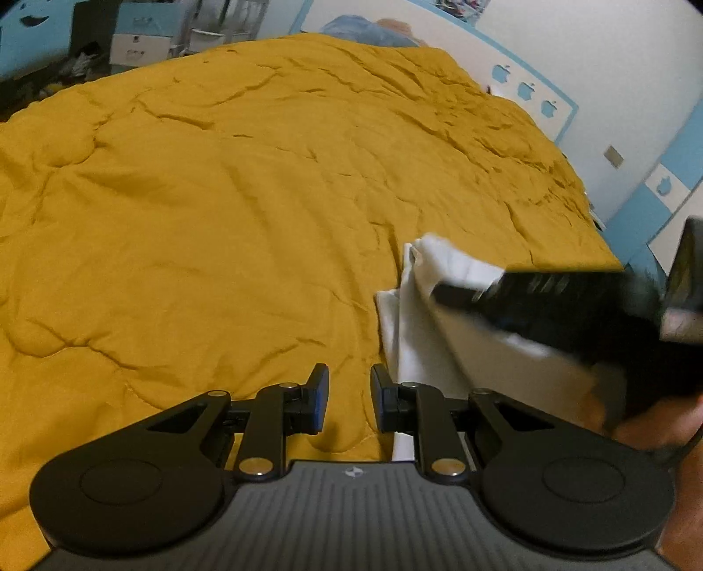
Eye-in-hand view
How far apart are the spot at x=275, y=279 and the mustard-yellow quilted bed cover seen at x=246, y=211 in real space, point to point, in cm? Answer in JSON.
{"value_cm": 8.1}

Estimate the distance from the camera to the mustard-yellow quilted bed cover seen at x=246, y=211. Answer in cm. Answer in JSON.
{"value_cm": 28.2}

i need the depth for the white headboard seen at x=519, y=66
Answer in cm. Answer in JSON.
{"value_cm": 125.7}

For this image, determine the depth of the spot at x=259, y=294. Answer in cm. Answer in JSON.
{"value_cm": 23.3}

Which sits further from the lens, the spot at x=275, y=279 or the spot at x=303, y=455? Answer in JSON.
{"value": "spot at x=275, y=279"}

